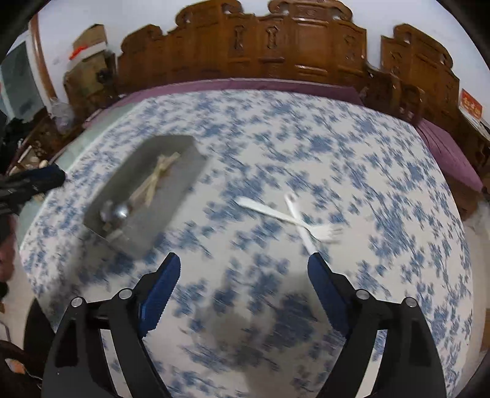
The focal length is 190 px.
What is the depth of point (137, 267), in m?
0.214
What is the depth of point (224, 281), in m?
0.199
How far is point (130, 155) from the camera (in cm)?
28.2
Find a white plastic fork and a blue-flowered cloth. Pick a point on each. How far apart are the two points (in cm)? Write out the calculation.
White plastic fork: at (325, 232), depth ≈ 22.2 cm
Blue-flowered cloth: at (242, 328), depth ≈ 16.6 cm
Gap in the image plane ≈ 14.0 cm
Depth gap = 22.2 - 16.6 = 5.6 cm
Straight-line distance = √(gap in the image plane² + depth gap²) = √(14.0² + 5.6²) = 15.1 cm
